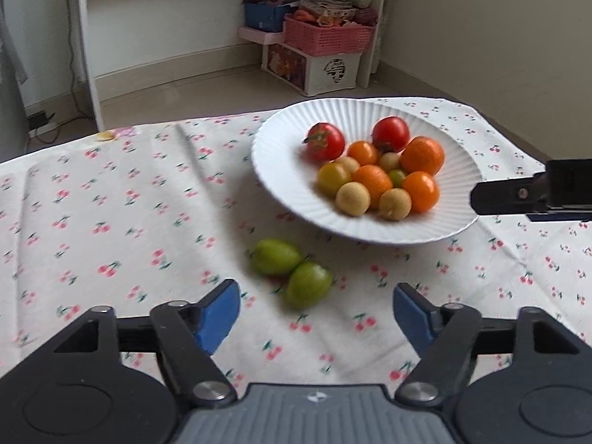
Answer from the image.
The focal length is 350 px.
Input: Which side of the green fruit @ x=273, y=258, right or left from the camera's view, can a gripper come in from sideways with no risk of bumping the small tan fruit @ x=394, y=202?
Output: left
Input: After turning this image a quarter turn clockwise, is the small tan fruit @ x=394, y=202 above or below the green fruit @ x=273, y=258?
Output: below
